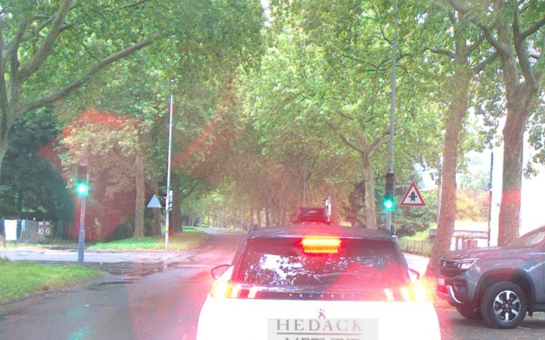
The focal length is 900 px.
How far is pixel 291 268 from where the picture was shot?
5.99 m

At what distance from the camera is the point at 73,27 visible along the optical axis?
29.6 meters

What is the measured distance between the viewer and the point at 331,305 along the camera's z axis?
584cm

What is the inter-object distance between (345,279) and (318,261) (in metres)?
0.21

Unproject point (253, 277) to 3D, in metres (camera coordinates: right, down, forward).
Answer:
(-0.12, 0.68, 5.98)

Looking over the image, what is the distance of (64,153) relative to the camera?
62.3 metres

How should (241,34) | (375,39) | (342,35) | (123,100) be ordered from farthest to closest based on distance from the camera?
(123,100) > (375,39) > (342,35) > (241,34)

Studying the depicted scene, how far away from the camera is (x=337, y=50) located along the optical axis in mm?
32573

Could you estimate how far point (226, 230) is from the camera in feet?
19.9

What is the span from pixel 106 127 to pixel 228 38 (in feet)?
85.3

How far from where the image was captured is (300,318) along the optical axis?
5888 millimetres

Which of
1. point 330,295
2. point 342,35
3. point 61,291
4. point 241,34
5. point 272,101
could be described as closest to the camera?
point 330,295

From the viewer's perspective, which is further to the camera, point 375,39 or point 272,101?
point 272,101

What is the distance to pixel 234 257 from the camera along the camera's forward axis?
597 centimetres

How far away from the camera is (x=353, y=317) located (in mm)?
5897

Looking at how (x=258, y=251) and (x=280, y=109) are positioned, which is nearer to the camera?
(x=258, y=251)

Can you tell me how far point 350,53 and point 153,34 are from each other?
7.38 meters

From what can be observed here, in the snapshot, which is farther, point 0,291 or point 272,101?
point 272,101

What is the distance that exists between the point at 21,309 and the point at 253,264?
1153 cm

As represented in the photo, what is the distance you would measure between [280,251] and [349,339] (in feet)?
2.38

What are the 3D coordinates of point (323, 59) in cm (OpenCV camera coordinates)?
(201, -414, 3570)

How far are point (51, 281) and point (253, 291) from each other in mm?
16411

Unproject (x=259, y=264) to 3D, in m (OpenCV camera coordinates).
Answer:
(-0.09, 0.61, 6.05)
